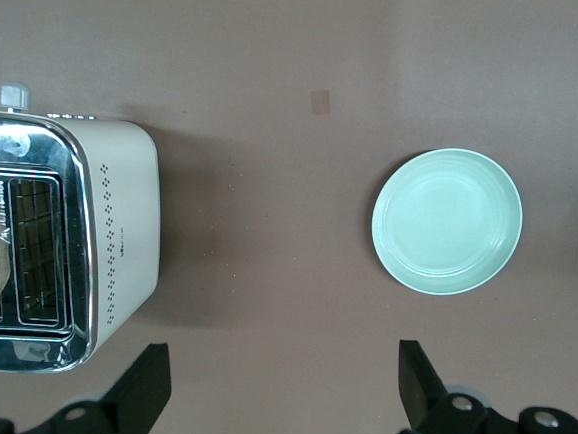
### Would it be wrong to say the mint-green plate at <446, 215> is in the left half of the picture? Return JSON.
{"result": "yes"}

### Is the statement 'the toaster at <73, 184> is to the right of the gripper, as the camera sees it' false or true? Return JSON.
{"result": "false"}

